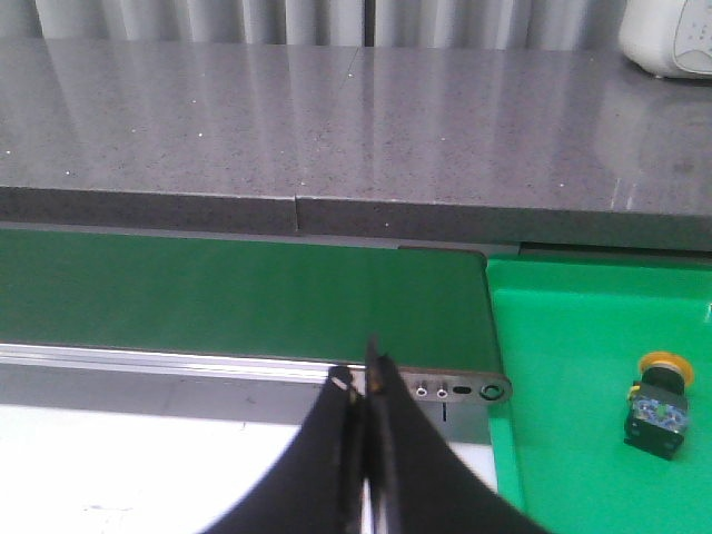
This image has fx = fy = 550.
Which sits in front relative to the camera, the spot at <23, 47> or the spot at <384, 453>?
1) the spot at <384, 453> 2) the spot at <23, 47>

1) the spot at <384, 453>

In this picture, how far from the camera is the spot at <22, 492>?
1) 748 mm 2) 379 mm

2) 379 mm

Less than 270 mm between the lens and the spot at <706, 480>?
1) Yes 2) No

2) No

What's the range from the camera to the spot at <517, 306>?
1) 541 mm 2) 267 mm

1) 541 mm

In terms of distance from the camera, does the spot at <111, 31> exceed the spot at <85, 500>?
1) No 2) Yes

2) Yes

